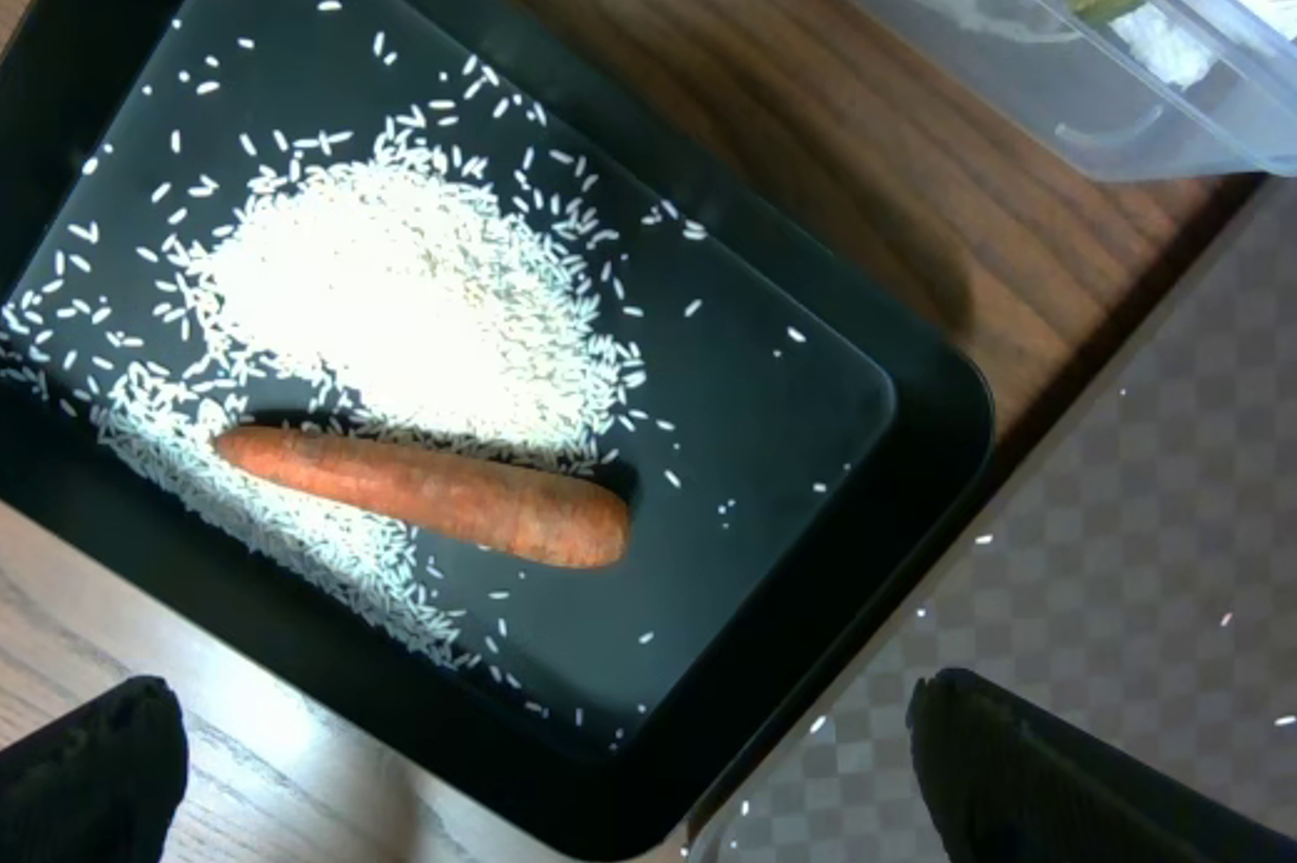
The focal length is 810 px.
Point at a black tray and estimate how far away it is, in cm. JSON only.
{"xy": [771, 589], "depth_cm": 26.6}
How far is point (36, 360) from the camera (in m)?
0.252
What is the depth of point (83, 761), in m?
0.077
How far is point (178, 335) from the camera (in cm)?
25.1
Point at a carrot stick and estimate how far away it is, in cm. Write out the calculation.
Location: (544, 517)
Opposite edges: (216, 447), (626, 535)
Apparent size = sqrt((626 - 216)^2 + (535 - 447)^2) = 419 px
Real size ≈ 12.9 cm
Depth = focal length * real size / apparent size = 810 * 12.9 / 419 = 24.9 cm
